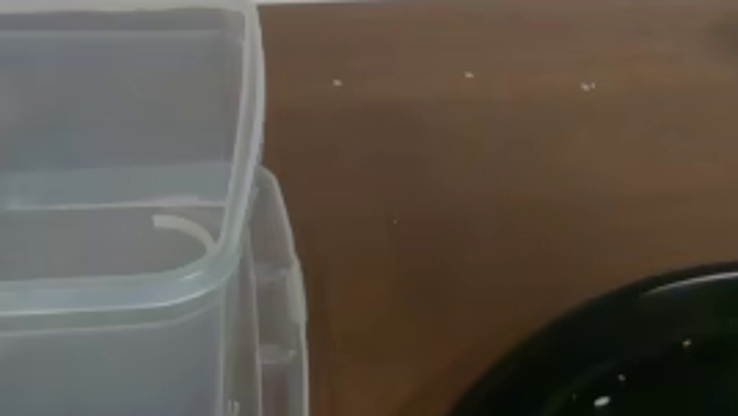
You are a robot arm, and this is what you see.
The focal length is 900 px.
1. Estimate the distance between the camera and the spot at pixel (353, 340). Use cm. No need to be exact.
About 36 centimeters.
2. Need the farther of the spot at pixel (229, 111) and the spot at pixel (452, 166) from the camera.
That would be the spot at pixel (452, 166).
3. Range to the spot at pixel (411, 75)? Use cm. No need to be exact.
Its depth is about 54 centimeters.
